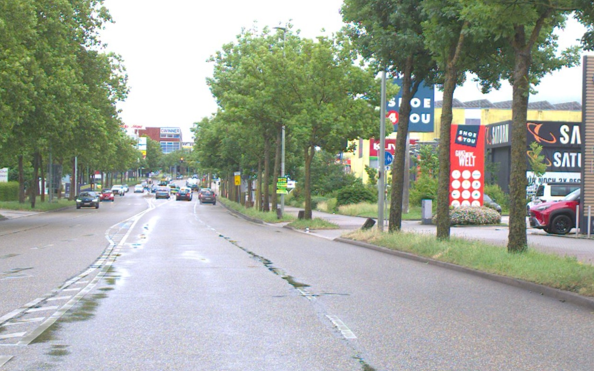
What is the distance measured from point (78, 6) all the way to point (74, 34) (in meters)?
1.32

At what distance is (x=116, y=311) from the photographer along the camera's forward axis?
19.3 meters

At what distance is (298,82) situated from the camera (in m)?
68.3

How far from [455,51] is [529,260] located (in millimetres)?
12248

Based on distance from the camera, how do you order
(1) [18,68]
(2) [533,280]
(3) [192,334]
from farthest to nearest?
1. (1) [18,68]
2. (2) [533,280]
3. (3) [192,334]

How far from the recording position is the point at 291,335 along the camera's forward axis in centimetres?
1670

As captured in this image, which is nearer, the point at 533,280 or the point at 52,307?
the point at 52,307

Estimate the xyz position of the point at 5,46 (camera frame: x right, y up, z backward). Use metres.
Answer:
(-11.97, 5.68, -66.82)

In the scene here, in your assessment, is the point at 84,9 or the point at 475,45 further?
the point at 84,9

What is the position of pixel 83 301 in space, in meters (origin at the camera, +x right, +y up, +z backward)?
(-2.74, -1.48, -20.85)

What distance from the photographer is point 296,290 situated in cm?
2335

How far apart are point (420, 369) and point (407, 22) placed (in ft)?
101

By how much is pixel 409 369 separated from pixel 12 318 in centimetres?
631

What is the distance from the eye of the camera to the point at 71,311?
62.9ft

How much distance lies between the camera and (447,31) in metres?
36.7

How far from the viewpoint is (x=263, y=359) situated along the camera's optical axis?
556 inches

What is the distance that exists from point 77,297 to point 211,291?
2228 millimetres

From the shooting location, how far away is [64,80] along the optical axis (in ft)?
244

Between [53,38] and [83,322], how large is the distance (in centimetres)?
5795

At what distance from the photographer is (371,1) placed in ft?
142

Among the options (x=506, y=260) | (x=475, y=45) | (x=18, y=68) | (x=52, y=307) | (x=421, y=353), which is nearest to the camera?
(x=421, y=353)

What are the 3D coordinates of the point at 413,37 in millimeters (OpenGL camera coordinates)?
(2965, 3744, -41571)

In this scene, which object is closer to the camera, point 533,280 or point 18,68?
point 533,280
